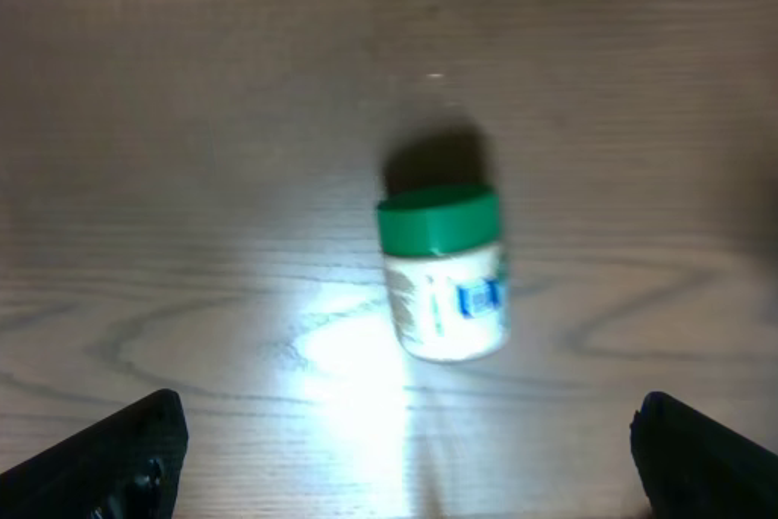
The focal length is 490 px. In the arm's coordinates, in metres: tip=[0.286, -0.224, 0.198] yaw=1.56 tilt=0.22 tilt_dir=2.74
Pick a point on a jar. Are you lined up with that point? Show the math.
Jar: at (443, 284)
Going straight down, the gripper lands at: (377, 231)
Gap right in the image ~ 0.030 m
Gap up in the image ~ -0.022 m
Image right, in the arm's axes = (cos(yaw), sin(yaw)) = (cos(1.56), sin(1.56)) = (0.011, 1.000)
Image up, in the arm's axes = (-sin(yaw), cos(yaw)) = (-1.000, 0.011)
Move = gap right * image right + gap up * image up = 0.030 * (0.011, 1.000) + (-0.022) * (-1.000, 0.011) = (0.022, 0.030) m
New position = tip + move = (0.286, -0.224) + (0.022, 0.030) = (0.308, -0.194) m
Distance to move = sqrt(0.022**2 + 0.030**2) = 0.037 m
Lined up (within 0.02 m)? 0.037 >= 0.02, so no
